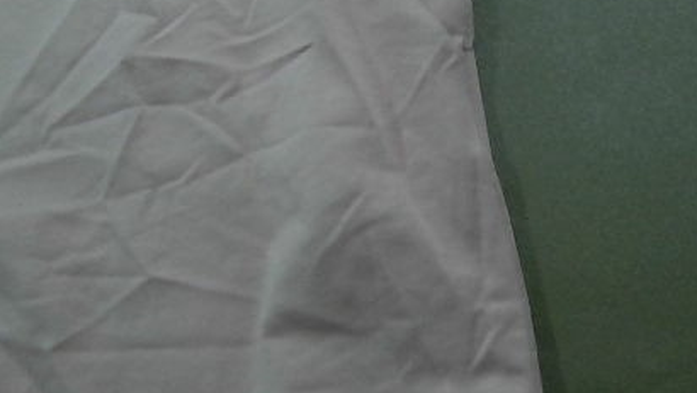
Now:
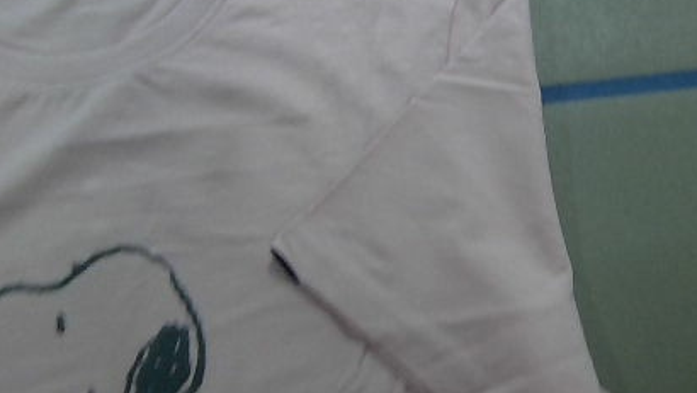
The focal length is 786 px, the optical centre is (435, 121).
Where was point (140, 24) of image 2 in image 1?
out of view
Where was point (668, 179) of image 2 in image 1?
out of view
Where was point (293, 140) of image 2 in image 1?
out of view
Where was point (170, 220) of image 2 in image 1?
out of view
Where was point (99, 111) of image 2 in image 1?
out of view
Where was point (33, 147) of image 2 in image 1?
out of view
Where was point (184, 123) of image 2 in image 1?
out of view
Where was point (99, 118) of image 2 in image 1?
out of view
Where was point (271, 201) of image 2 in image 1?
out of view
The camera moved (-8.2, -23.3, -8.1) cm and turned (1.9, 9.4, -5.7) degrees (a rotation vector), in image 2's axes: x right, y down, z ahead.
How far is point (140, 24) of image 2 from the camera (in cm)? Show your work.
In image 1: out of view, so can't triangulate
Estimated depth ≈ 40.9 cm
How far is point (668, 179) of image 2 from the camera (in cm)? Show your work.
In image 1: out of view, so can't triangulate
Estimated depth ≈ 37.2 cm
